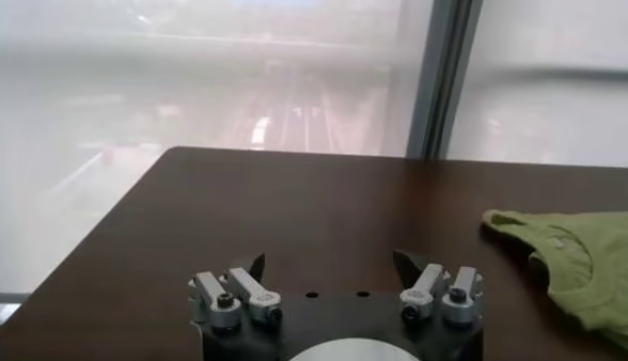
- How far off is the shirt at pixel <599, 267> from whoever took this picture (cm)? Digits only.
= 35.9
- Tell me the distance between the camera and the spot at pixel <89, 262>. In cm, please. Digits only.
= 38.3
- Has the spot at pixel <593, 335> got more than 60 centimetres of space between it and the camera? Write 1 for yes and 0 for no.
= 0
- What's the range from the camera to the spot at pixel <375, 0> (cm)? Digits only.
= 66.0
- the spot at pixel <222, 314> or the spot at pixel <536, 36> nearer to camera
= spot at pixel <222, 314>
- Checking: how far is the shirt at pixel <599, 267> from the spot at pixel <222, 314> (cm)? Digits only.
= 39.6
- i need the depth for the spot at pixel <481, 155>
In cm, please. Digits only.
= 81.5
